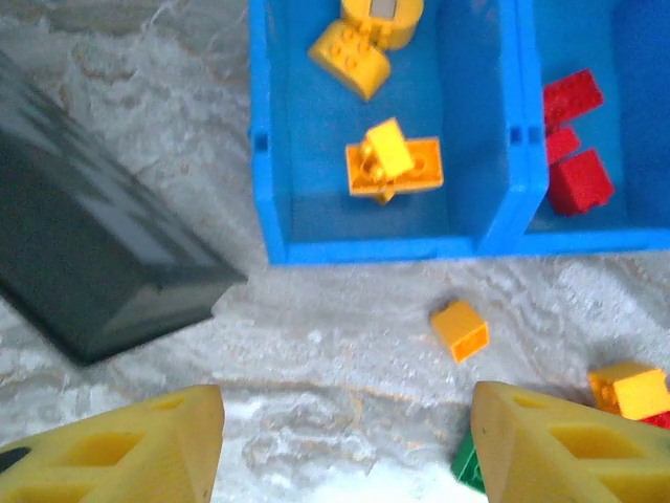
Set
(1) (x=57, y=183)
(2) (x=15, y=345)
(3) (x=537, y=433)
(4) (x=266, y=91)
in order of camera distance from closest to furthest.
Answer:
(3) (x=537, y=433) → (1) (x=57, y=183) → (4) (x=266, y=91) → (2) (x=15, y=345)

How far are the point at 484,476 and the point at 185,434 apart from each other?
0.204 feet

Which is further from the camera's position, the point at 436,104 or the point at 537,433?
the point at 436,104

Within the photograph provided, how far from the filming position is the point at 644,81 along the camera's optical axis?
0.32 metres

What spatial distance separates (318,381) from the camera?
12.89 inches

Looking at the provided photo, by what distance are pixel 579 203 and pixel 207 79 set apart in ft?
1.02

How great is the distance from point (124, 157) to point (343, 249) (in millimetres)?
200

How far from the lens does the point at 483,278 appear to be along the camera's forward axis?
33.7 centimetres

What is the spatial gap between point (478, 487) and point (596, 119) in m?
0.31

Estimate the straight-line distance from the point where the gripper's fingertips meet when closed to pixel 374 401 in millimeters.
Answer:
251

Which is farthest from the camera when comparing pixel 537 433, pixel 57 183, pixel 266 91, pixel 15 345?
pixel 15 345

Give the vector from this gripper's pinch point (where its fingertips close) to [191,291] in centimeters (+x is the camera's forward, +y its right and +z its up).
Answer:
(11.4, -7.7, 1.5)

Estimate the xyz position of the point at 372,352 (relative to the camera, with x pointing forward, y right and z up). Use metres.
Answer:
(0.330, 0.026, -0.081)

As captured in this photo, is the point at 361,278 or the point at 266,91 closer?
the point at 266,91

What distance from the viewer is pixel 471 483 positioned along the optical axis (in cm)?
30.8

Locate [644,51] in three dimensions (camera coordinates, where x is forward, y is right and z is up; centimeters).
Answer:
(32.0, 23.9, 15.7)

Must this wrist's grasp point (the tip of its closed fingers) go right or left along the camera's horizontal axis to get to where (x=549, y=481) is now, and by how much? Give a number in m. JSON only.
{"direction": "right", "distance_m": 0.029}

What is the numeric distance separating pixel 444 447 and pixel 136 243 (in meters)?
0.28

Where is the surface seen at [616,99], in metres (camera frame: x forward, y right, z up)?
(0.346, 0.235, 0.130)

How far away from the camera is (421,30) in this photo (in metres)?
0.34

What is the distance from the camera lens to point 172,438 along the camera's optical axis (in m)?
0.07

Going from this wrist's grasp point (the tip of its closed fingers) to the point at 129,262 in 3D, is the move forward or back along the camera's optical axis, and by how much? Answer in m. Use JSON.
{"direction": "forward", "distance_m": 0.060}

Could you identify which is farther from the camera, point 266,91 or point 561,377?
point 561,377

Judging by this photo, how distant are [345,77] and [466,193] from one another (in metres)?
0.13

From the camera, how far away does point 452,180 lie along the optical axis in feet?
1.06

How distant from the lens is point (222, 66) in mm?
338

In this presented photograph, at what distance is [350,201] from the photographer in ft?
1.09
